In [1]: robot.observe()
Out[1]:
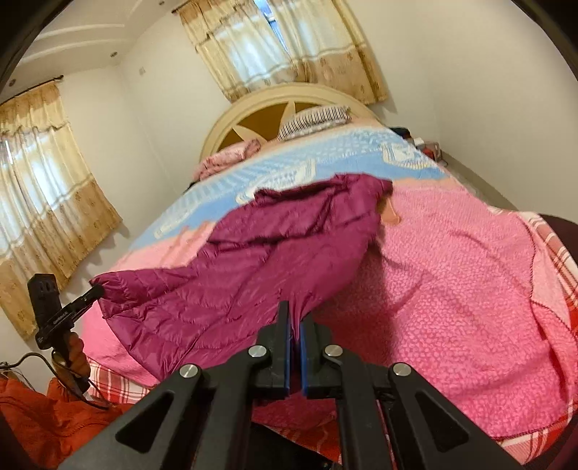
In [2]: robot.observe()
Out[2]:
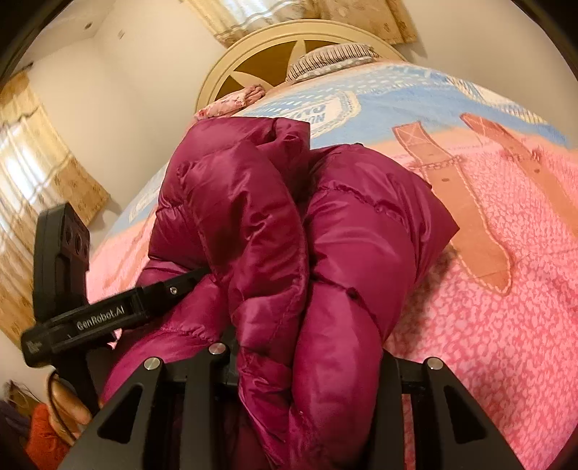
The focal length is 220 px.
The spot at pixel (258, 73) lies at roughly 1.27 m from the camera.
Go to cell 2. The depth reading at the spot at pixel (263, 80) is 1.32 m.
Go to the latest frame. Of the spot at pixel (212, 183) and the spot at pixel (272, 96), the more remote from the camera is the spot at pixel (272, 96).
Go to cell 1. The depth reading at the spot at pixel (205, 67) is 1.49 m.
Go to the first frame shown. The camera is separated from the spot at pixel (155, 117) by 1.83 m.
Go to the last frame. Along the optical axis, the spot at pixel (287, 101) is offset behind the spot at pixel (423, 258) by 0.59 m.
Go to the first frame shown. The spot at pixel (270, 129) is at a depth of 1.80 m.
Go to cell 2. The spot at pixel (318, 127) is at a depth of 0.36 m.
